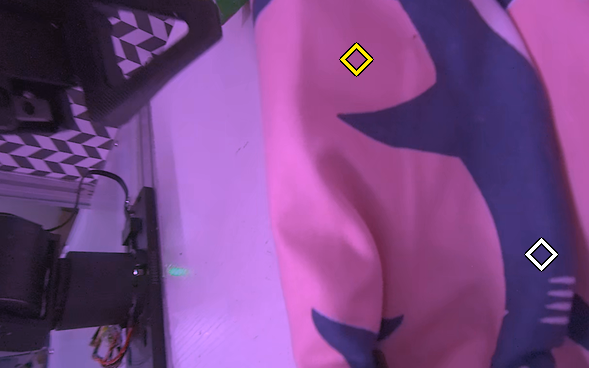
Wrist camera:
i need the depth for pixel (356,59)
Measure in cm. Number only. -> 8.7
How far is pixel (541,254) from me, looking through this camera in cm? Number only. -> 7.8
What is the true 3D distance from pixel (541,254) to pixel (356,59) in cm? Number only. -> 6.5
